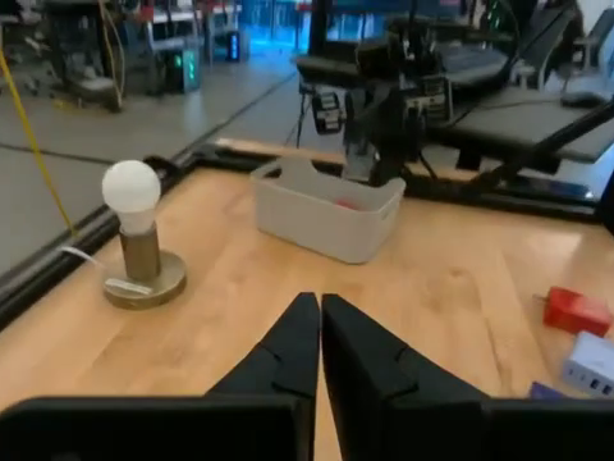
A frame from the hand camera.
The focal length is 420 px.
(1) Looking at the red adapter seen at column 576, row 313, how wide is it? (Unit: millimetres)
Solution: ~43 millimetres.
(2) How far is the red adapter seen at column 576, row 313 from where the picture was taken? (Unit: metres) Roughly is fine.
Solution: ~0.45 metres.
